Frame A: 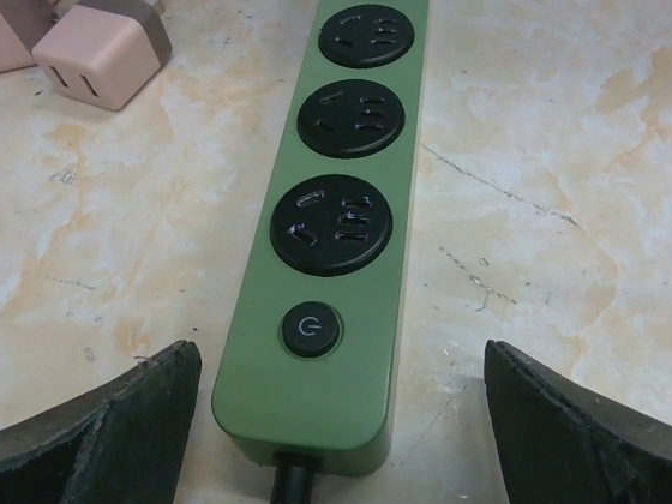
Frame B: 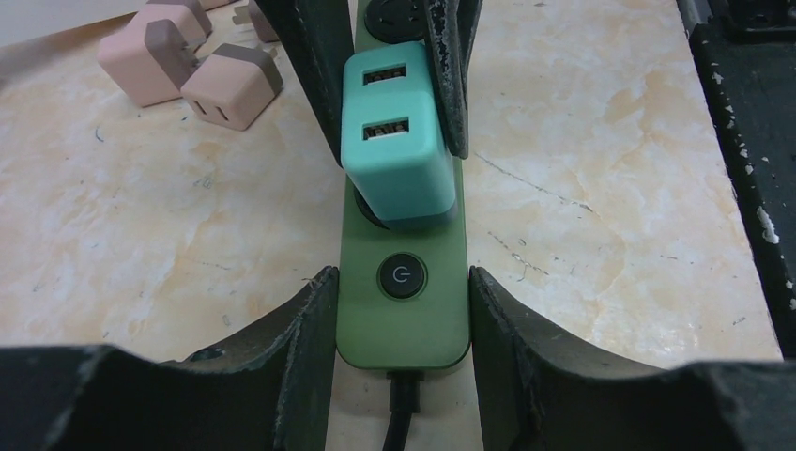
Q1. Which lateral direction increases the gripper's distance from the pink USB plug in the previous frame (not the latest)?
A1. right

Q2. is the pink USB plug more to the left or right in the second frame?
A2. left

